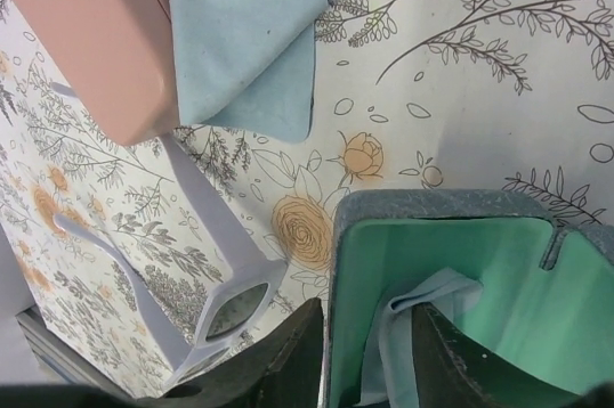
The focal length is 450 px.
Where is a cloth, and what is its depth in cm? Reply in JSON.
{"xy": [242, 27], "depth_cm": 16.0}
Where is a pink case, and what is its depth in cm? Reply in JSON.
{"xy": [103, 25], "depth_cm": 17.1}
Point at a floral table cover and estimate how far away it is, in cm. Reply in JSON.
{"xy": [568, 90], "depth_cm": 12.5}
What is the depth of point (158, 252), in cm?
29.8
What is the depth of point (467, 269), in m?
0.148
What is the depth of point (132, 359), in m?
0.429
